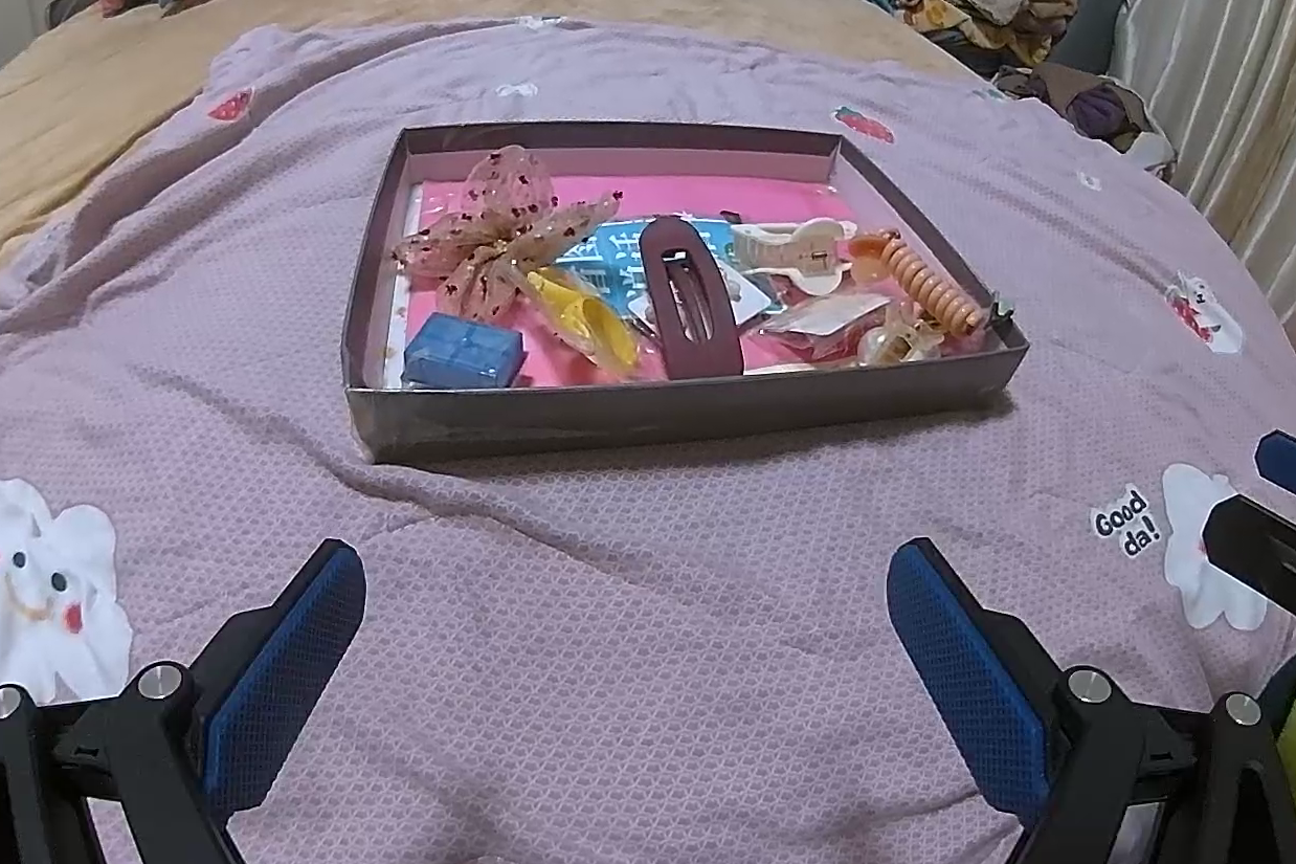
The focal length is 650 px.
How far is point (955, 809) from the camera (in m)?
0.161
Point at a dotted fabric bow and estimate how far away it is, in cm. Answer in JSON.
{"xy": [491, 235], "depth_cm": 30.8}
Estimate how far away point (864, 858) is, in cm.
15.2
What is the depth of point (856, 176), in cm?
41.1
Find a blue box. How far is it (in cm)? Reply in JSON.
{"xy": [463, 355], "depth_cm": 24.6}
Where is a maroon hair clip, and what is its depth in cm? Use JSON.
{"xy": [688, 300], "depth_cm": 28.5}
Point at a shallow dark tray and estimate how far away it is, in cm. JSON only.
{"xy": [677, 416], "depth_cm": 24.4}
